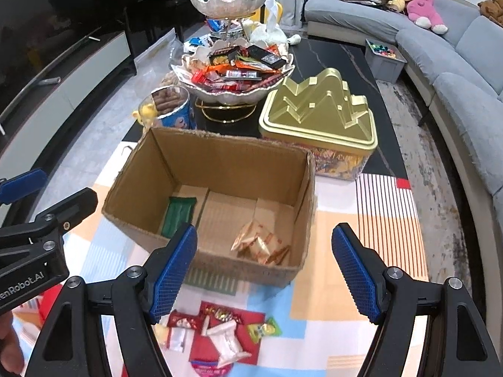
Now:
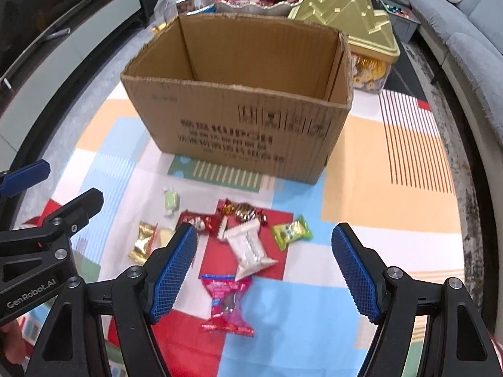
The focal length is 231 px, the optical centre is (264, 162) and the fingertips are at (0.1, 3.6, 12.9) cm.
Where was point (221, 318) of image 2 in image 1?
out of view
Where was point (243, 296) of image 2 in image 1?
out of view
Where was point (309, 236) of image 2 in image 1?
[279, 332]
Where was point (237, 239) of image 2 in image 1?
[217, 336]
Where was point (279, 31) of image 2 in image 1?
[248, 150]
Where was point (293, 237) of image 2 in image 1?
[264, 335]
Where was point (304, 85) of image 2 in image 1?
[276, 192]
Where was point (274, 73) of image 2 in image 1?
[247, 181]
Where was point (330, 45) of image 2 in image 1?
[299, 163]
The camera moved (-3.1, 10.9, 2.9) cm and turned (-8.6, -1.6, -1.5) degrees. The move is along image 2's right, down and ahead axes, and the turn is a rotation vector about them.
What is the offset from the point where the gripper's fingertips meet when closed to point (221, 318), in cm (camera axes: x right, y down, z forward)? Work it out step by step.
Same point in image 1: out of view, so can't triangulate
Estimated depth ≈ 18.8 cm
Right of the camera ≈ -4.2 cm
Down from the camera ≈ 15.4 cm
From the fingertips = (right, down, depth) - fingertips = (-4.2, 15.4, 18.8) - (0.1, 3.6, 12.9) = (-4.3, 11.8, 5.9) cm
Between the fingers? no
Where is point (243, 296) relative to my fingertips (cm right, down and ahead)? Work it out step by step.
Same point in image 1: out of view, so can't triangulate
Estimated depth ≈ 22.9 cm
Right of the camera ≈ -2.4 cm
Down from the camera ≈ 15.2 cm
From the fingertips = (right, down, depth) - fingertips = (-2.4, 15.2, 22.9) - (0.1, 3.6, 12.9) = (-2.5, 11.6, 10.0) cm
Between the fingers? no
